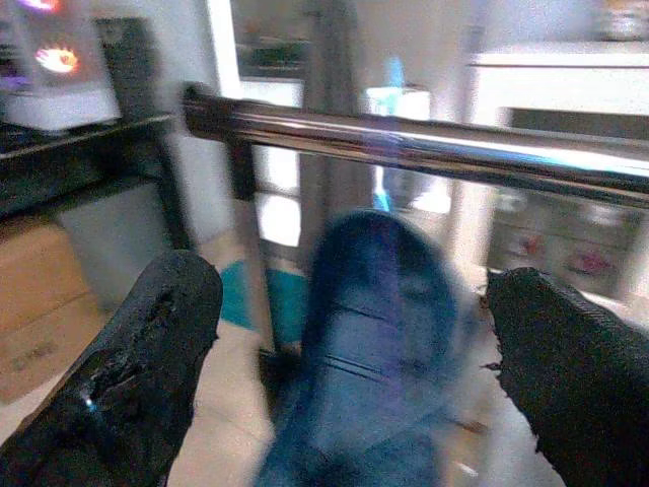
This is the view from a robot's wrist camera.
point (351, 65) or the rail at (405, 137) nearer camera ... the rail at (405, 137)
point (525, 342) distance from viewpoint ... 9cm
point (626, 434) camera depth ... 6cm
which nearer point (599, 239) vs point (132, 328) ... point (132, 328)
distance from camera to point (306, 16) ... 104cm
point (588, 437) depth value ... 7cm
